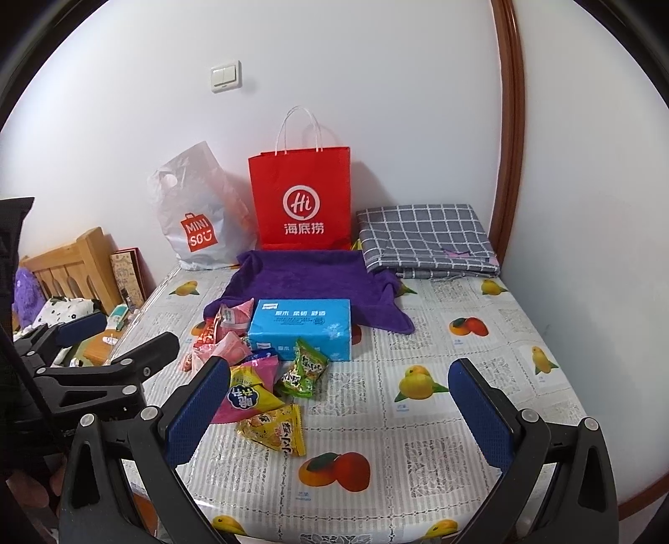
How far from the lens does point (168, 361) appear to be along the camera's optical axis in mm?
124

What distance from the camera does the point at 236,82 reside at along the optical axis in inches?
19.34

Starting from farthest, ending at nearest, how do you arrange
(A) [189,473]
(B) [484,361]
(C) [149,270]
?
(C) [149,270]
(B) [484,361]
(A) [189,473]

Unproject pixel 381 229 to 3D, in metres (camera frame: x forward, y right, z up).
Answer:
(0.640, 0.105, 0.140)

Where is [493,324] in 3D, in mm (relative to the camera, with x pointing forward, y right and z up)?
(439, 302, -77)

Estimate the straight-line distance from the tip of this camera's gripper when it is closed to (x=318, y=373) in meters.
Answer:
0.244

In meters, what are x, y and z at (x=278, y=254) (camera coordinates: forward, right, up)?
(0.624, -0.151, 0.076)

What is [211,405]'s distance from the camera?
0.083 m

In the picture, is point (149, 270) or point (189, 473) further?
point (149, 270)

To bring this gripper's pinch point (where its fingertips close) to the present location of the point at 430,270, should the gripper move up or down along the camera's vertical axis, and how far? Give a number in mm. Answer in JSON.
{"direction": "up", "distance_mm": 70}

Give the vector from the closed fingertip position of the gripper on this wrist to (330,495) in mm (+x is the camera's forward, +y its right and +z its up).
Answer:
(90, -12, -202)

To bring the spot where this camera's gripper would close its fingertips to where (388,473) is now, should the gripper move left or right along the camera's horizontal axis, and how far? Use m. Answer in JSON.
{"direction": "right", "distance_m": 0.056}

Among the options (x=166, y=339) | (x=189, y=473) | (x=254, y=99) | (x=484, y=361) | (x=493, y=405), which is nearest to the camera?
(x=493, y=405)

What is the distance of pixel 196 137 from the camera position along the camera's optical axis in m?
0.574

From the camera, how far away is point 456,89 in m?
0.504

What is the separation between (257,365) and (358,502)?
223 millimetres

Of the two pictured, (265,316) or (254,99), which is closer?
(265,316)

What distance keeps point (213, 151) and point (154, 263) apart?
0.499 metres

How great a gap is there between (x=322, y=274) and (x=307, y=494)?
45.6 cm

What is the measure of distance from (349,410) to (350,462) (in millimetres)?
74

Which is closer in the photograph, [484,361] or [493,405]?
[493,405]

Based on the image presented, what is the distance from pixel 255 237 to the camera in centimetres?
65.2

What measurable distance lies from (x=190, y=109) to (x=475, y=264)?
88.6 cm

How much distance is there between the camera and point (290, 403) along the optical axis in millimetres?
326

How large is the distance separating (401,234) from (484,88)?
52.7cm

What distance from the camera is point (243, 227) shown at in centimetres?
61.0

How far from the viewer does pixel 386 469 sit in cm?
24.4
